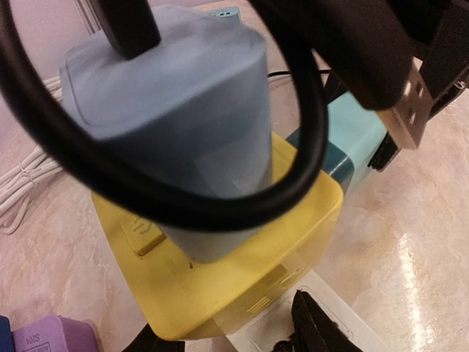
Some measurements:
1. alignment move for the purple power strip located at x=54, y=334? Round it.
Left 4 inches / down 2 inches
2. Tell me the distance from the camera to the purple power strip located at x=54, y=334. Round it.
4 inches
